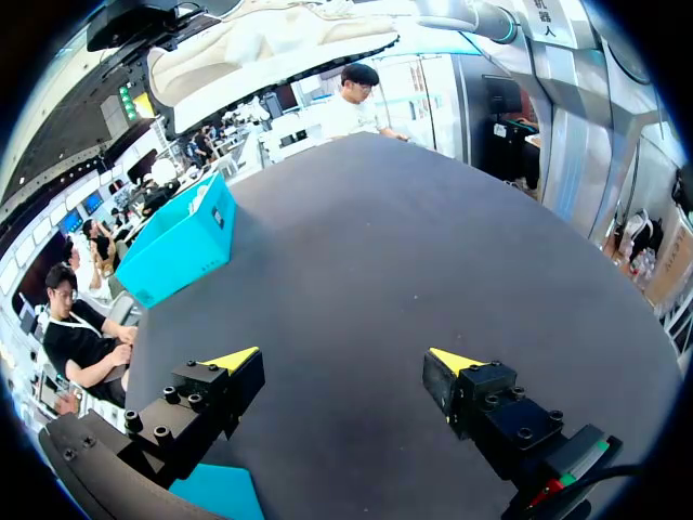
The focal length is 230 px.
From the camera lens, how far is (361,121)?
1.311m

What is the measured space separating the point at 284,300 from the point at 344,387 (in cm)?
16.9

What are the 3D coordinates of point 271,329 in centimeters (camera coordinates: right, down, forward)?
(-10.5, 9.3, 30.9)

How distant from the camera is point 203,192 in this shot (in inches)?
22.62

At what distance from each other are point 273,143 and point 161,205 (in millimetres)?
1237

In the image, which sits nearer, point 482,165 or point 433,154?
point 433,154

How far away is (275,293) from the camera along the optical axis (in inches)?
14.18

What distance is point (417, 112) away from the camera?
236.7cm

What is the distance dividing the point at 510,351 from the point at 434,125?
2045 millimetres

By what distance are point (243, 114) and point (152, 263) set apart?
3.486m

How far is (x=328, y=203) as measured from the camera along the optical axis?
527mm

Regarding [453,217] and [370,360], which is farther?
[453,217]

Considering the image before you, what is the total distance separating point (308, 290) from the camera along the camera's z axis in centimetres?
34.5

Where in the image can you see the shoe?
(272, 44)

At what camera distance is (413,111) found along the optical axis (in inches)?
94.13

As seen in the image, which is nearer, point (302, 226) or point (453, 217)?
point (453, 217)

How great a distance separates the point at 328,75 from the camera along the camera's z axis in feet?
14.480

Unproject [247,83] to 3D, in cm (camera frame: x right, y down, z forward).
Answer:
(-8.2, -15.4, 13.6)
